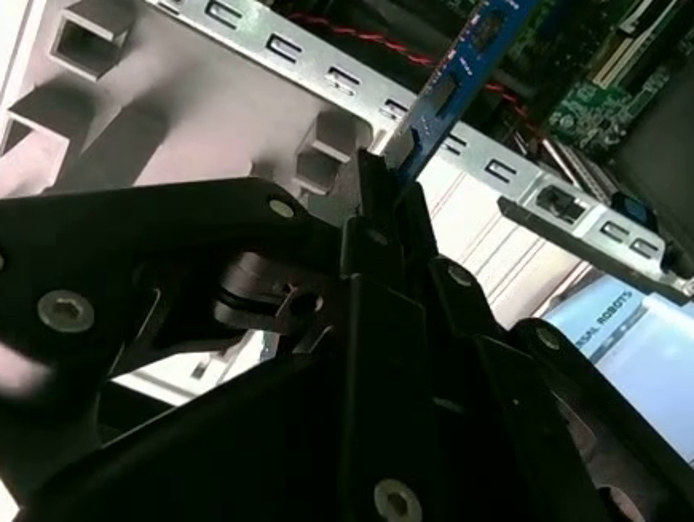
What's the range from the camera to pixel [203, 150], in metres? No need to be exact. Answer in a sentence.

The estimated depth of pixel [203, 150] from the camera is 0.40 m.

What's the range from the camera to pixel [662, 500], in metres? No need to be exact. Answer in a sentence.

The estimated depth of pixel [662, 500] from the camera is 0.10 m.

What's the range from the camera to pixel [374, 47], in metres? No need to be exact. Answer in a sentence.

The estimated depth of pixel [374, 47] from the camera is 0.22 m.

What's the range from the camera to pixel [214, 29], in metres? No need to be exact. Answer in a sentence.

The estimated depth of pixel [214, 29] from the camera is 0.20 m.

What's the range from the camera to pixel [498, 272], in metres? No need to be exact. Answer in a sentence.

The estimated depth of pixel [498, 272] from the camera is 0.46 m.

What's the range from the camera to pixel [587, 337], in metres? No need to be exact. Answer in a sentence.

The estimated depth of pixel [587, 337] from the camera is 0.45 m.

